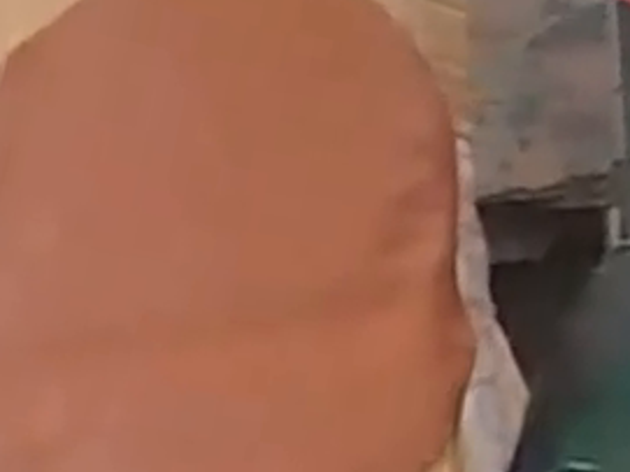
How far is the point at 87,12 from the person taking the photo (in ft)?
2.403

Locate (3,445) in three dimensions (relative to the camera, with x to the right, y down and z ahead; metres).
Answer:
(-0.129, 0.087, 0.673)

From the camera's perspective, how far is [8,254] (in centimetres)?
70.2

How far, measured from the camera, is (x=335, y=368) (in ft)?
2.213

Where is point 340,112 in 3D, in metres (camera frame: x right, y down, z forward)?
(0.012, -0.057, 0.710)

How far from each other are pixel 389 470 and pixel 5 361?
0.570 ft

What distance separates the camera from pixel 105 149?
2.349ft

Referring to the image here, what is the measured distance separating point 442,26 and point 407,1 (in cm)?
2.8

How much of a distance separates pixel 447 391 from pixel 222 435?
98 millimetres

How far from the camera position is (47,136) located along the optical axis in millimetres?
717

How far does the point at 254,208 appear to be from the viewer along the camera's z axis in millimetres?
701

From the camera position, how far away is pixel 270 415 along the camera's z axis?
67.2 centimetres

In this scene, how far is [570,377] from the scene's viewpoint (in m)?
1.396

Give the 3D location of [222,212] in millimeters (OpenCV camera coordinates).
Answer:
(-41, -11, 703)

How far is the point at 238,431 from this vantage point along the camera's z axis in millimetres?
671
